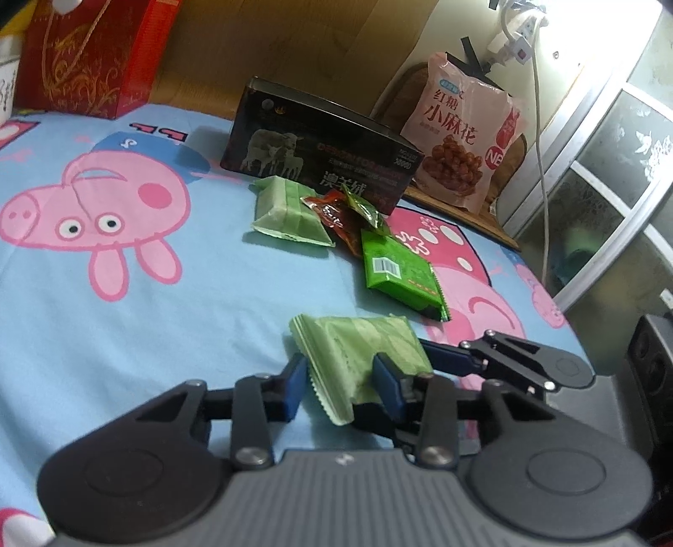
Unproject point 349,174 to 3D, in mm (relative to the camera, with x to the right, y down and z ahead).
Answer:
(6, -118, 309)

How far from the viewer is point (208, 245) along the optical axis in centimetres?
19.2

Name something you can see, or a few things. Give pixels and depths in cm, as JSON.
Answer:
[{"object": "bright green packet", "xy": [400, 274], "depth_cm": 22.8}, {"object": "pink snack bag", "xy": [462, 134], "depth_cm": 43.8}, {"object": "black box", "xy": [319, 160], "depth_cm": 28.9}, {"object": "red packet", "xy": [336, 219], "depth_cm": 25.2}, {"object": "pale green leaf-print snack packet", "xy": [361, 358], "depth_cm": 15.1}, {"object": "small green packet", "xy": [361, 206], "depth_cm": 26.0}]

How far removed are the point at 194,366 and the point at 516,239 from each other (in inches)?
30.22

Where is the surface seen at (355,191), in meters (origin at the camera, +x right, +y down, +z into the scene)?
(0.012, -0.104, 0.325)

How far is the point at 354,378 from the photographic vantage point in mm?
142

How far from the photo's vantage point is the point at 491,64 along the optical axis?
0.42 meters

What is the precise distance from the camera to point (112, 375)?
107 mm

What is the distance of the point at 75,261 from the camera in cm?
13.0

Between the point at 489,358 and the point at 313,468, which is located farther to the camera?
the point at 489,358

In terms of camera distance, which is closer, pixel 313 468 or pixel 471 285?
pixel 313 468

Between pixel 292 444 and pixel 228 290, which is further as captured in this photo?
pixel 228 290

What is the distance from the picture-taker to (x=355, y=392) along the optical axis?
13.8 centimetres

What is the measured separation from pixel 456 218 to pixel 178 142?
1.345ft

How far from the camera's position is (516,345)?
0.15m

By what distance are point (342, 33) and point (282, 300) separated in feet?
1.37

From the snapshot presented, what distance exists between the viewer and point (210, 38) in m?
0.32

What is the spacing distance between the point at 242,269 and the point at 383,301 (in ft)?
0.35
